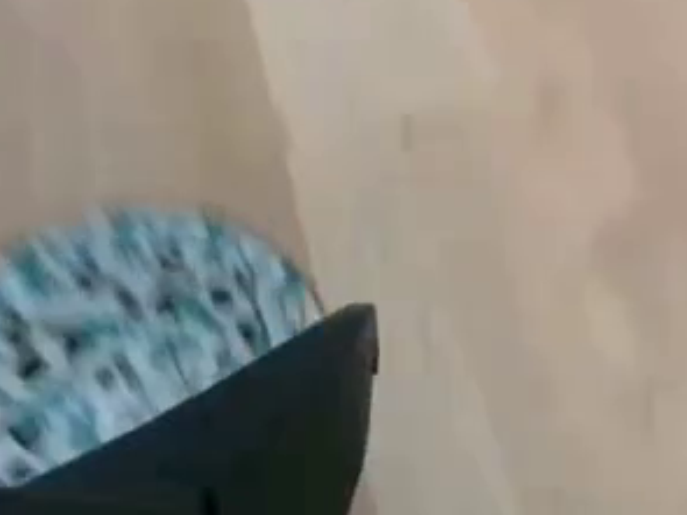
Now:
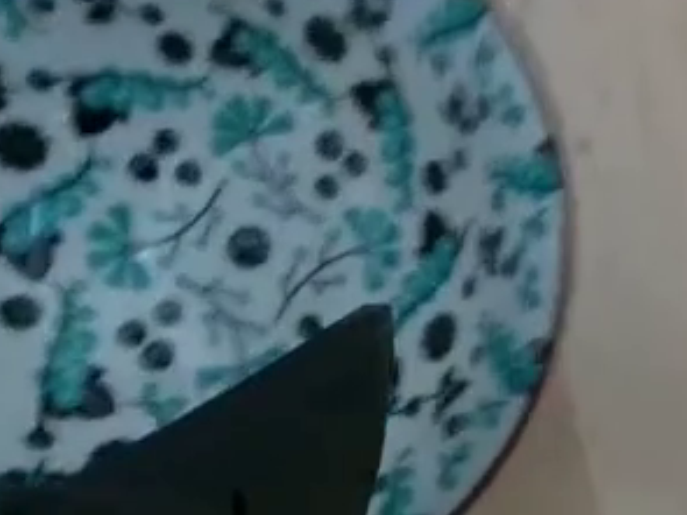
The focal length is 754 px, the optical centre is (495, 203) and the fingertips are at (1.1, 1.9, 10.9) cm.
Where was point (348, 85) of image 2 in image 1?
[236, 321]
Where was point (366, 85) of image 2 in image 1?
[246, 321]
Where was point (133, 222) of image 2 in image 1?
[95, 412]
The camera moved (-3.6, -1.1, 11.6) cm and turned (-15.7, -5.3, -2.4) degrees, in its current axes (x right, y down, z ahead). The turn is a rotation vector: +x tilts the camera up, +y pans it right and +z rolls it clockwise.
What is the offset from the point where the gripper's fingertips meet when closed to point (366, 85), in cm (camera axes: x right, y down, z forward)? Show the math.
Same point in image 1: (246, 321)
Lens distortion: small
With the camera's turn undone = (246, 321) rotated by (15.7, 5.3, 2.4) degrees = (322, 104)
Parallax in x = 322 - 366 = -44 px
Pixels from centre = 322 - 495 = -173 px
Depth = (focal length × move right - pixels from centre × move ahead) / parallax = (754 × (-3.6) - (-173) × 11.6) / (-44) = (-2714.4 - (-2006.8)) / (-44) = -707.6 / (-44) = 16.1 cm
Right of the camera = (x - centre x) × depth / focal length = (366 - 495) × 16.1 / 754 = -2.8 cm
Down from the camera = (y - centre y) × depth / focal length = (85 - 203) × 16.1 / 754 = -2.5 cm
Offset = (right, down, depth) - fingertips = (-2.8, -2.5, 16.1) - (1.1, 1.9, 10.9) = (-3.9, -4.4, 5.2) cm
Between the fingers? no
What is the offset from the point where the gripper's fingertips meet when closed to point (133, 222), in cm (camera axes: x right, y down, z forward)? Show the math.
Same point in image 1: (95, 412)
Lens distortion: small
With the camera's turn undone = (95, 412) rotated by (15.7, 5.3, 2.4) degrees = (188, 182)
Parallax in x = 188 - 133 = 55 px
Pixels from centre = 188 - 495 = -307 px
Depth = (focal length × move right - pixels from centre × move ahead) / parallax = (754 × (-3.6) - (-307) × 11.6) / 55 = (-2714.4 - (-3561.2)) / 55 = 846.8 / 55 = 15.4 cm
Right of the camera = (x - centre x) × depth / focal length = (133 - 495) × 15.4 / 754 = -7.4 cm
Down from the camera = (y - centre y) × depth / focal length = (222 - 203) × 15.4 / 754 = 0.4 cm
Offset = (right, down, depth) - fingertips = (-7.4, 0.4, 15.4) - (1.1, 1.9, 10.9) = (-8.5, -1.5, 4.5) cm
Between the fingers? no
